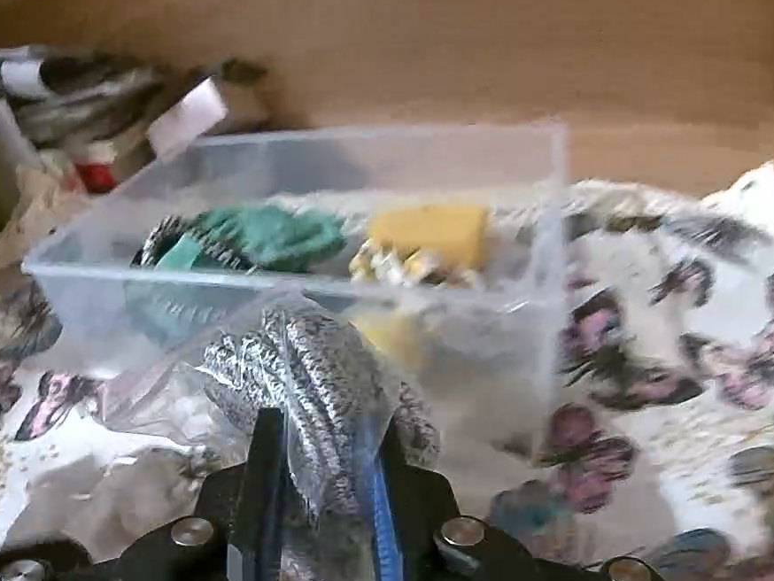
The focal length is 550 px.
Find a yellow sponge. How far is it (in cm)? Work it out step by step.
Location: (449, 229)
Edge pixels: (368, 228), (483, 238)
Apparent size = sqrt((483 - 368)**2 + (238 - 228)**2) = 115 px
Real size ~ 6.3 cm
Depth = focal length * real size / apparent size = 550 * 6.3 / 115 = 30.1 cm
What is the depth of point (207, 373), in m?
0.141
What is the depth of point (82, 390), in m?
0.265
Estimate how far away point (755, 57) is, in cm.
28.5
